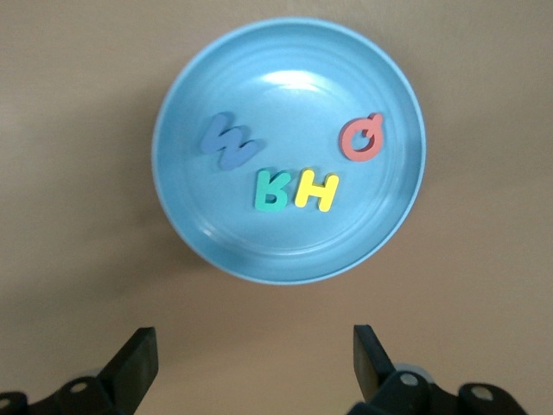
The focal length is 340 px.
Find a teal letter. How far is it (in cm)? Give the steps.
Position in the image: (270, 188)
Edge pixels: (270, 211), (274, 176)
Span in the image = sqrt((274 - 270)^2 + (211 - 176)^2) = 35 px
Real span ≈ 2.9 cm
Distance from the camera = focal length * real span / span in the image = 340 * 2.9 / 35 = 28.2 cm
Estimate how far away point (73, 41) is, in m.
0.223
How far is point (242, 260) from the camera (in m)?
0.280
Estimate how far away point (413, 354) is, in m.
0.362
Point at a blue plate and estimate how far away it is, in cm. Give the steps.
Position in the image: (289, 81)
Edge pixels: (153, 151), (425, 151)
Span in the image = 425 - 153 = 272 px
Real span ≈ 19.4 cm
Distance from the camera = focal length * real span / span in the image = 340 * 19.4 / 272 = 24.2 cm
